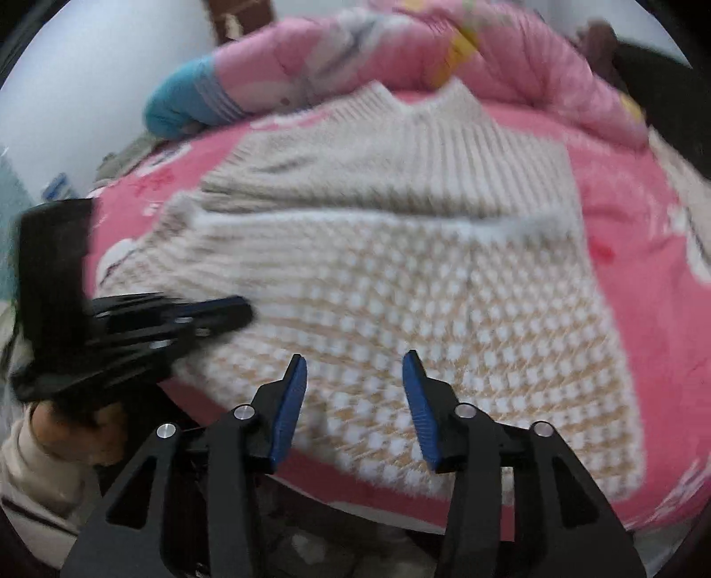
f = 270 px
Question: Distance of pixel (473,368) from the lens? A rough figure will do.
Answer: Depth: 13 centimeters.

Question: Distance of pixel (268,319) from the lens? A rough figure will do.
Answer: Depth: 16 centimeters.

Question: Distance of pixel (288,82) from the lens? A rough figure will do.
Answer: Depth: 54 centimeters.

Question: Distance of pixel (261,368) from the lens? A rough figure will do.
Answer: Depth: 14 centimeters.

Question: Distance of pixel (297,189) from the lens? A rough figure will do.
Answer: Depth: 23 centimeters.

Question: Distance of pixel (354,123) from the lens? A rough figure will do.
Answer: Depth: 31 centimeters.

